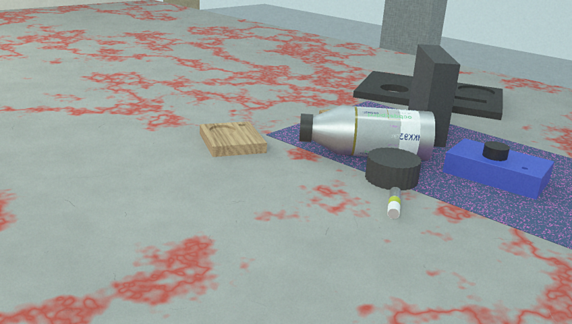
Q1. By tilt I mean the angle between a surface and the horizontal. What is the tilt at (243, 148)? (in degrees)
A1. 90 degrees

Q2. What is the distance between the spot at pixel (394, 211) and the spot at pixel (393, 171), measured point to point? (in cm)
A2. 6 centimeters

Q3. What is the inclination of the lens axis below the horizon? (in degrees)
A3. 23 degrees

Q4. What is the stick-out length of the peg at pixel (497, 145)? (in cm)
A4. 1 centimeter

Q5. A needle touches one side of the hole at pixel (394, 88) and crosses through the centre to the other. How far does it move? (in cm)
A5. 4 centimeters

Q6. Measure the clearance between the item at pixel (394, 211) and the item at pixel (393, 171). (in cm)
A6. 1 centimeter

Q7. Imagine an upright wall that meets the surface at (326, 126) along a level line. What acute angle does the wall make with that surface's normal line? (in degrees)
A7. 65 degrees

